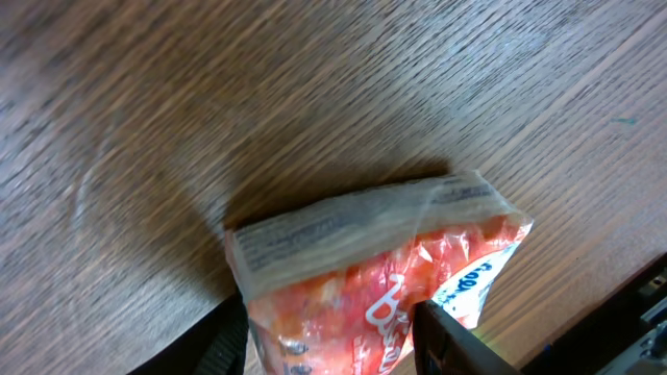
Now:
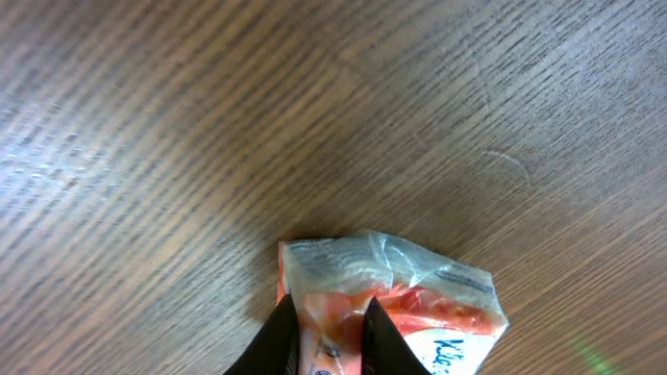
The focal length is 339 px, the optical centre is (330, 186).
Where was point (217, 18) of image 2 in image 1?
out of view
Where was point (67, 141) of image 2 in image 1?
out of view
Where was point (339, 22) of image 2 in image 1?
out of view
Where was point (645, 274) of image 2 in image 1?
hidden
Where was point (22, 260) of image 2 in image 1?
out of view
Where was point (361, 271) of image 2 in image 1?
moved
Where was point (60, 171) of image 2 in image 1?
out of view
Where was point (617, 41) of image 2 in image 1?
out of view
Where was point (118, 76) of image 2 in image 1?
out of view
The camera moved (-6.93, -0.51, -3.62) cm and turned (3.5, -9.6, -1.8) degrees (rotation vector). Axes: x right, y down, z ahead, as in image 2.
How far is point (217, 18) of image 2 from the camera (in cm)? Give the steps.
Same point in image 1: out of view, so can't triangulate
Depth by eye ~ 7.1 cm
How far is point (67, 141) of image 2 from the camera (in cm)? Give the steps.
Same point in image 1: out of view, so can't triangulate
Depth by eye ~ 7.5 cm
